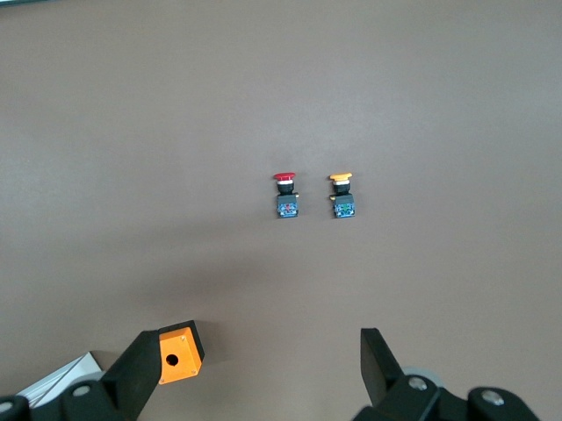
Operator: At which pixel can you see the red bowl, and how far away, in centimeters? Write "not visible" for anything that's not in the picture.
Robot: not visible
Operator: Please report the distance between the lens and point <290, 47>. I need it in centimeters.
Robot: The range from the camera to point <290, 47> is 58.5 centimeters.
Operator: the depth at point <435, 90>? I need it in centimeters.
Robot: The picture puts point <435, 90> at a depth of 59.7 centimeters.
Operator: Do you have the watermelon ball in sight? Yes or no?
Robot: no
